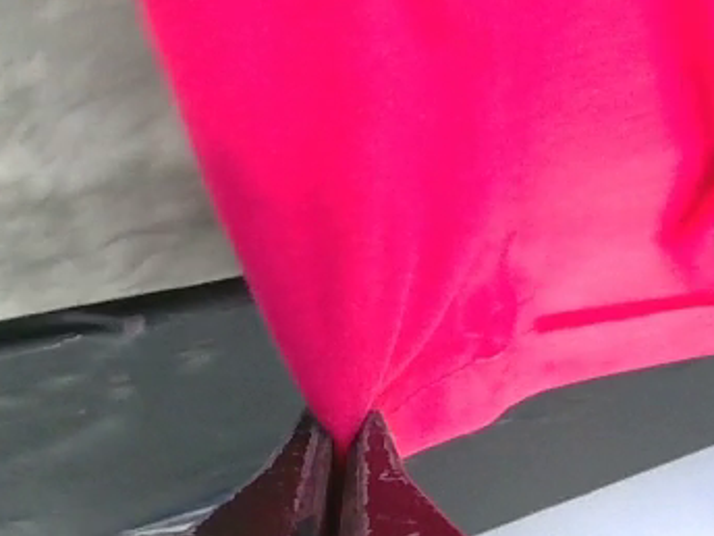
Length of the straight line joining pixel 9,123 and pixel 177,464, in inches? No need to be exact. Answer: About 4 in apart.
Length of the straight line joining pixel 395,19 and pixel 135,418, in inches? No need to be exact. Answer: About 4 in apart.
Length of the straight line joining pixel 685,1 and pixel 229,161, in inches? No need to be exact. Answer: About 4 in apart.
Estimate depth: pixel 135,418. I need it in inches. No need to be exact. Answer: The camera is 8 in from pixel 135,418.
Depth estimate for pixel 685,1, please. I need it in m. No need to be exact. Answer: I'd estimate 0.18 m.
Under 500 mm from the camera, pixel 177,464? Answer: yes
